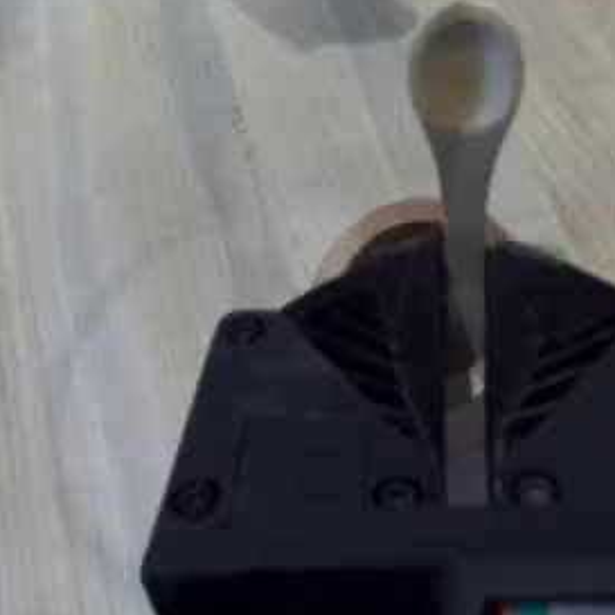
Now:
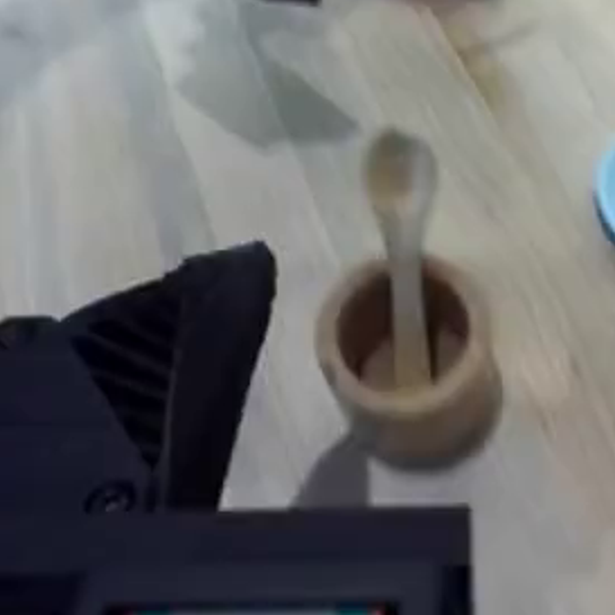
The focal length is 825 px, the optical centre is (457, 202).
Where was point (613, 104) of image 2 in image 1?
out of view
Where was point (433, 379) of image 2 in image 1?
moved
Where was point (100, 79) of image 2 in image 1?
out of view
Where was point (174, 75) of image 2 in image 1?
out of view
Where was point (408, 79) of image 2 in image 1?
out of view
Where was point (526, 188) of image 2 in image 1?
out of view
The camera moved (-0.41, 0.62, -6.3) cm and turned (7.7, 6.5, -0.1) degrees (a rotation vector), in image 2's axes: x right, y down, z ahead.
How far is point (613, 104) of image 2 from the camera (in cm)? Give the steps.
Match in image 1: out of view, so can't triangulate
Estimated depth ≈ 38.8 cm
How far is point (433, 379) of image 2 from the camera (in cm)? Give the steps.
Match in image 1: it moved, so can't triangulate
Estimated depth ≈ 26.9 cm
